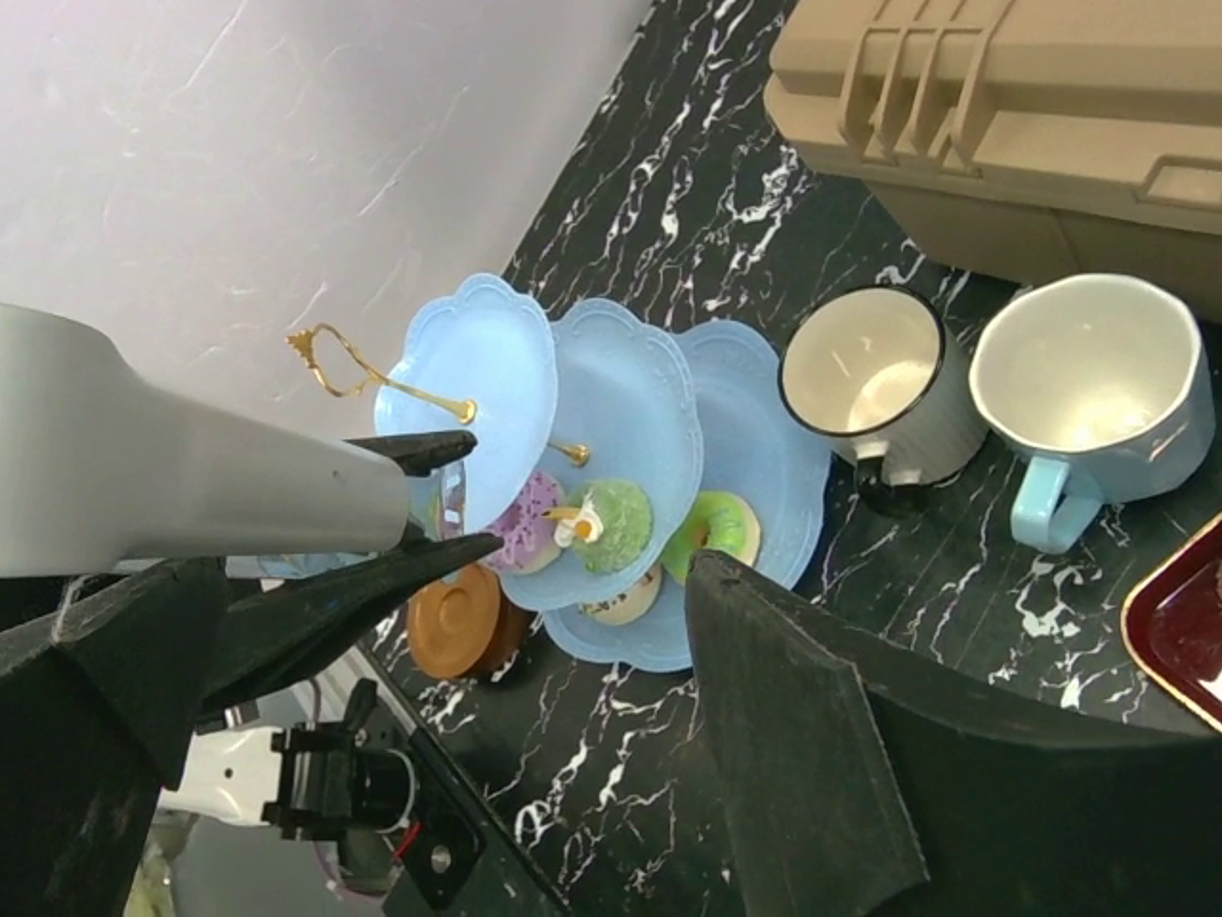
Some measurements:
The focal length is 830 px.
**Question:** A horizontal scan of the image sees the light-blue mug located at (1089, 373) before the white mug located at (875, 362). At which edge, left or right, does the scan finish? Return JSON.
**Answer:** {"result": "left"}

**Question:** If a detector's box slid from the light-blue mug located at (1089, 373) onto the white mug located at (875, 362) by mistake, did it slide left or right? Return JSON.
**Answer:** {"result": "left"}

